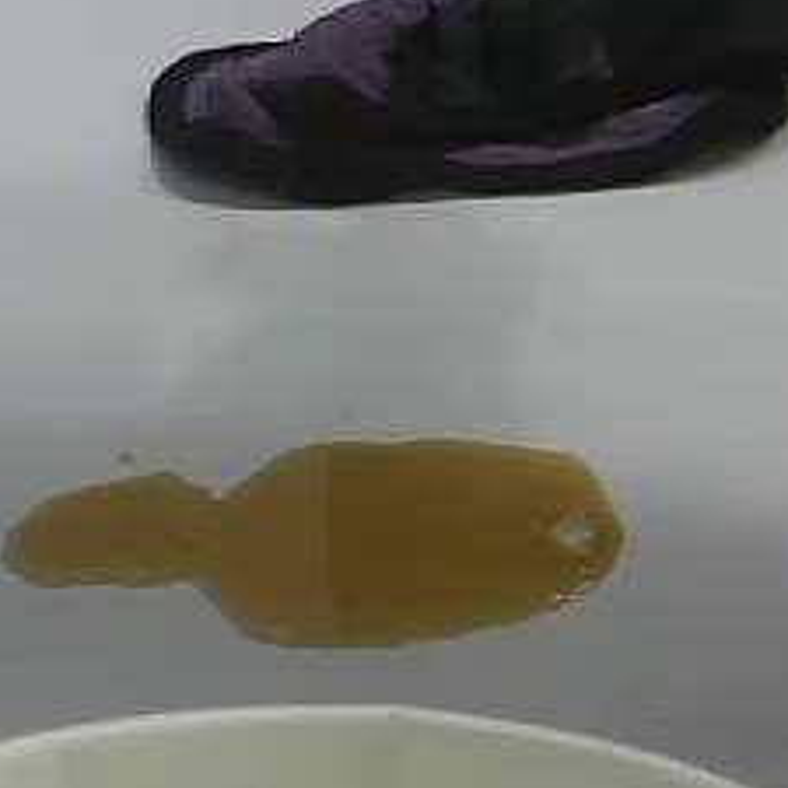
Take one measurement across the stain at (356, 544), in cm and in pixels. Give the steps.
Actual span ≈ 9.2 cm
Opposite edges: (8, 544), (621, 544)
Span in pixels = 621 − 8 = 613 px
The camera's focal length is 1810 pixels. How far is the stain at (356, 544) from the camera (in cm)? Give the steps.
Depth = focal length × actual span / span in pixels = 1810 × 9.2 / 613 = 27.2 cm
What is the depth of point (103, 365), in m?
0.31
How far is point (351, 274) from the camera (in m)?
0.34
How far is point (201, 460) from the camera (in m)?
0.29
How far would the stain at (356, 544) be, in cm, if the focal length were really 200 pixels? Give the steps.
Depth = focal length × actual span / span in pixels = 200 × 9.2 / 613 = 3.0 cm
